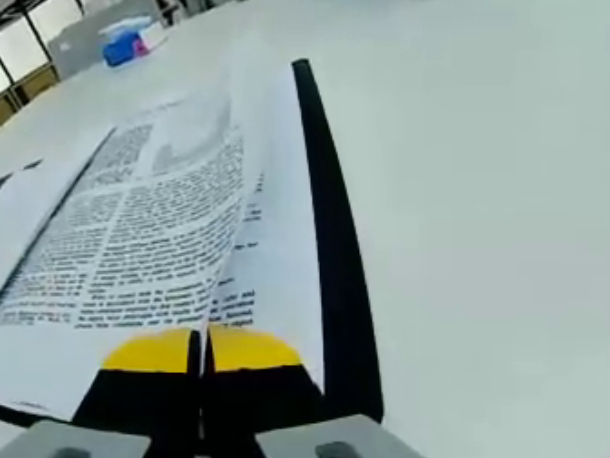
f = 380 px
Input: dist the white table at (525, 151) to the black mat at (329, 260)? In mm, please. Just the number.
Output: 103
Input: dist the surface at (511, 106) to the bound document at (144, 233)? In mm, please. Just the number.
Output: 205
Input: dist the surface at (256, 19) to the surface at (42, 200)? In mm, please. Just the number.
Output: 492
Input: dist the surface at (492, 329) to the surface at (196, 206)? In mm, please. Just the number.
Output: 145
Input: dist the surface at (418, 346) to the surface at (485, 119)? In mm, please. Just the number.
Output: 127
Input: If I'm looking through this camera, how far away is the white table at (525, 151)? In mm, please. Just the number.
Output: 152
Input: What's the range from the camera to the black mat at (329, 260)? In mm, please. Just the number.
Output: 148
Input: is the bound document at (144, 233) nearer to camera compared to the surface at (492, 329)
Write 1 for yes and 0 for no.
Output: 0
